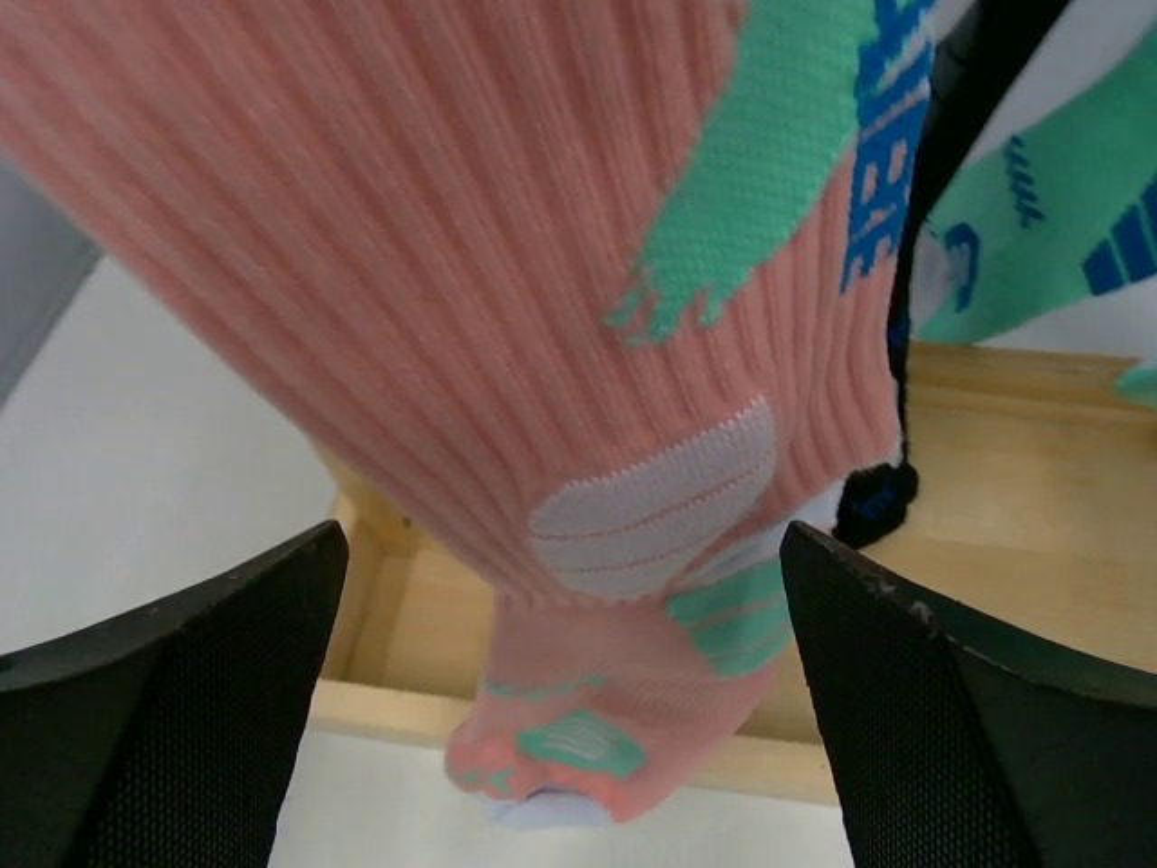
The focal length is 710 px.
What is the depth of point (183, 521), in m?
0.410
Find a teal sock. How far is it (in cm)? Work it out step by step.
Pixel: (1045, 225)
Opposite edges: (1007, 141), (1118, 289)
Span in the image = sqrt((1118 - 1007)^2 + (289 - 141)^2) = 185 px
True span ≈ 8.3 cm
Depth = focal length * true span / span in the image = 710 * 8.3 / 185 = 31.9 cm
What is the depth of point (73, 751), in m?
0.068
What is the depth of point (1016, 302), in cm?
35.5
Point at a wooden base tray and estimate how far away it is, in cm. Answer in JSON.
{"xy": [1031, 525], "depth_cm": 38.1}
